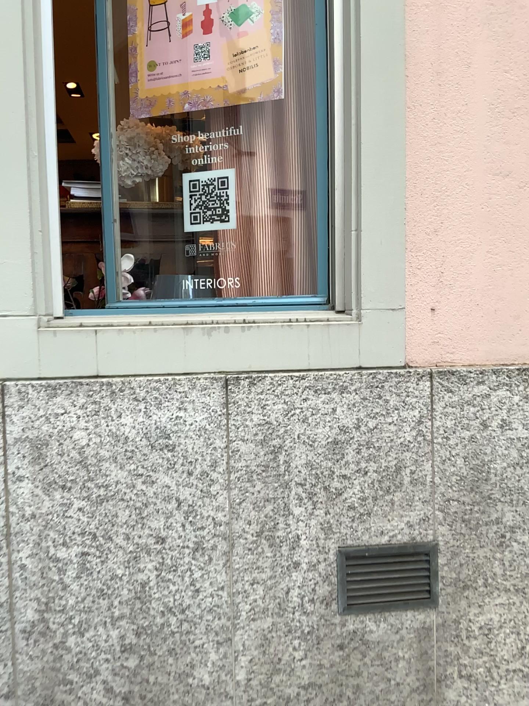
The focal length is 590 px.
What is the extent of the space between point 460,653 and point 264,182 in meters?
1.72

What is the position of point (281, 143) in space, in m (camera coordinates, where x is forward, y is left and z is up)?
(2.23, -0.07, 0.76)

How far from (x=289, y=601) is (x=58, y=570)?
26.8 inches

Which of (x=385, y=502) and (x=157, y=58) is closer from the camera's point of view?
(x=385, y=502)

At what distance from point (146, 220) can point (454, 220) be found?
127 cm

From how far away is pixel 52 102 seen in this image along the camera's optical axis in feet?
5.84

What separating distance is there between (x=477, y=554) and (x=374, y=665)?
46 centimetres

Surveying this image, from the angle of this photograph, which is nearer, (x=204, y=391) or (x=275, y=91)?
(x=204, y=391)

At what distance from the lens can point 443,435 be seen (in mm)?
1791

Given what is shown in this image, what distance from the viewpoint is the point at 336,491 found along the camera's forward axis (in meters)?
1.76

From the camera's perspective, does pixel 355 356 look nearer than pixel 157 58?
Yes

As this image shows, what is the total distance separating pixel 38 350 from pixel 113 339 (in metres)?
0.21

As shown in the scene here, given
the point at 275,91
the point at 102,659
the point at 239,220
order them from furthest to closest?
the point at 239,220
the point at 275,91
the point at 102,659

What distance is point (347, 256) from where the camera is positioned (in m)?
1.79

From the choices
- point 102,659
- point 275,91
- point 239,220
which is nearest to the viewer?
point 102,659

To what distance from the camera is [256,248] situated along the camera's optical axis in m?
2.17

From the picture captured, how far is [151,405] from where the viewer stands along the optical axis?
1696mm

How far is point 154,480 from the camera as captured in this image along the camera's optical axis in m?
1.70

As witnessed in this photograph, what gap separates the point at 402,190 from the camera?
5.78 feet

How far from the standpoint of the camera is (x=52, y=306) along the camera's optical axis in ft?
5.65

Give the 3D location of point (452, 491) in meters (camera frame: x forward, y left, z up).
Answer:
(1.80, -0.58, -0.45)

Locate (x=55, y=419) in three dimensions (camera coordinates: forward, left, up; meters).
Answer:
(1.67, 0.59, -0.21)

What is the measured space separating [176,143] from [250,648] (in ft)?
5.74
